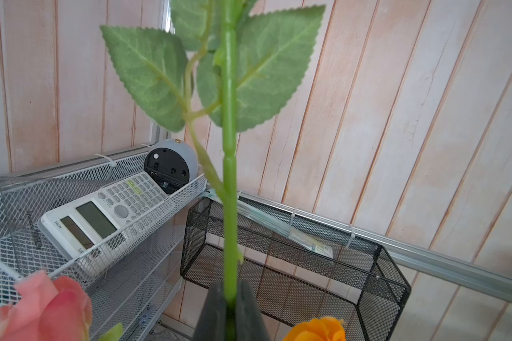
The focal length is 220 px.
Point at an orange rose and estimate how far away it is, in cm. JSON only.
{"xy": [316, 337], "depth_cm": 15.7}
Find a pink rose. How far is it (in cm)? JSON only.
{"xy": [41, 326], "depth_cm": 10.9}
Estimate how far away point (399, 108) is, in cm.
38.4
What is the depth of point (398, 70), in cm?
37.3
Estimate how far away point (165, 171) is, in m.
0.367
